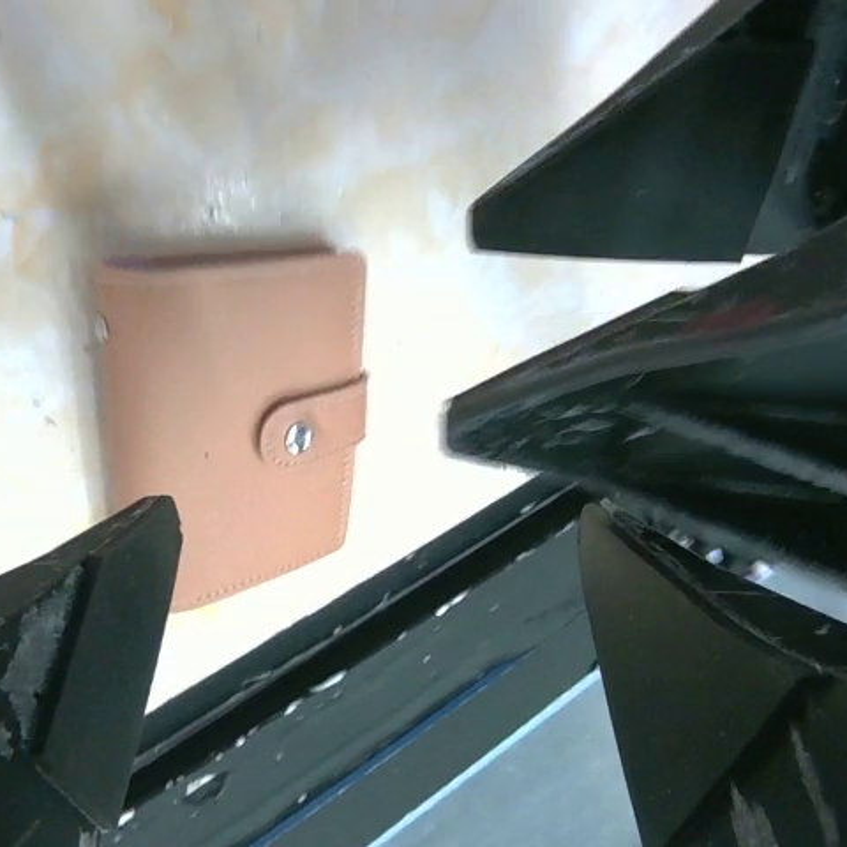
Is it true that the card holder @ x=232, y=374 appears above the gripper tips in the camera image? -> yes
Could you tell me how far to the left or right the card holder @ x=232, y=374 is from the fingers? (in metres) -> 0.039 metres left
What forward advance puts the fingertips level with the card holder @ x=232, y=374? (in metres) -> 0.064 metres
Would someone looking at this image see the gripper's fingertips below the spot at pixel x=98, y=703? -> no
